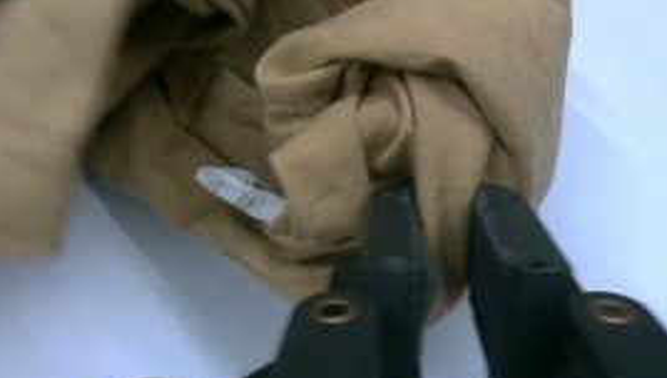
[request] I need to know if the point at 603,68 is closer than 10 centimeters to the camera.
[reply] Nope
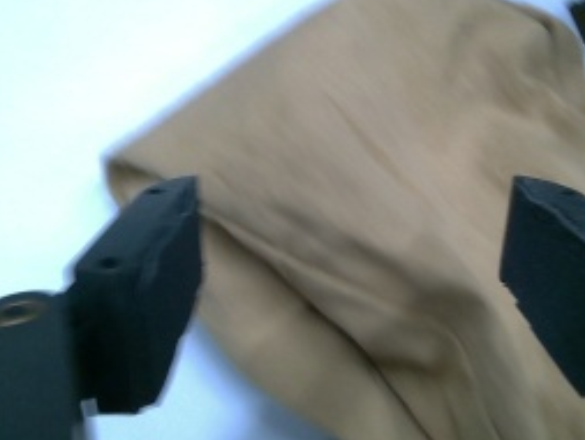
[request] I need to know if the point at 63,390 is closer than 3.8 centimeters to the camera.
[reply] Nope
